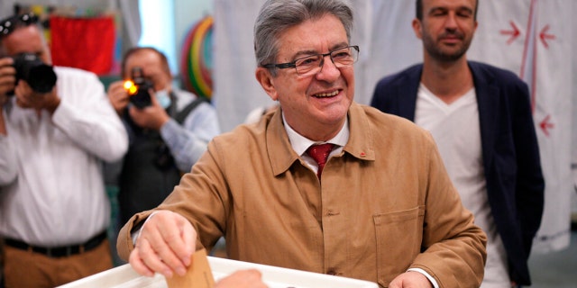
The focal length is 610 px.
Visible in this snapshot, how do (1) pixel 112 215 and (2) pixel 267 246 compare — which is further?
(1) pixel 112 215

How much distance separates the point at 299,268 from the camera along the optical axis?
152 centimetres

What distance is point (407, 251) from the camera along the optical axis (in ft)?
5.18

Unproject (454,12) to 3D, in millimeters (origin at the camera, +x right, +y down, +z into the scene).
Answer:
(668, -530, 2441)

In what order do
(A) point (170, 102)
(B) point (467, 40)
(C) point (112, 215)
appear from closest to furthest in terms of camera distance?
1. (B) point (467, 40)
2. (A) point (170, 102)
3. (C) point (112, 215)

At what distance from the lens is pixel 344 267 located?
1.52 meters

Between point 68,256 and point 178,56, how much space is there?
6082 mm

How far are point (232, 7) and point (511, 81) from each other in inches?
81.9

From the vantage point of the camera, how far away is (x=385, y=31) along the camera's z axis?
145 inches

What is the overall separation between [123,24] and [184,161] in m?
4.45

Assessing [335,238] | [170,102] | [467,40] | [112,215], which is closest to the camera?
[335,238]

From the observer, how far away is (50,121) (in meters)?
2.82

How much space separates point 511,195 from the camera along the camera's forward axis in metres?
2.40

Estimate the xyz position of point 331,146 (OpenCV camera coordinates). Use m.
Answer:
(0.12, 0.01, 1.64)

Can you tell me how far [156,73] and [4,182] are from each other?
98 centimetres

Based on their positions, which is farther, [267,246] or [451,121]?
[451,121]

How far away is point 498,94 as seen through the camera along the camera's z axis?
2.42 meters

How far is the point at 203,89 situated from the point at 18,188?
214 inches

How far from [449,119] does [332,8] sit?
110 centimetres

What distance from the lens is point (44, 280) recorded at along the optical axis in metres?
2.76

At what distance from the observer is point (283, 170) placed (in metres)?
1.58

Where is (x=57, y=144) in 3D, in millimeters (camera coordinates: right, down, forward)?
(-1078, 2, 2834)

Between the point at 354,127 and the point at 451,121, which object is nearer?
the point at 354,127
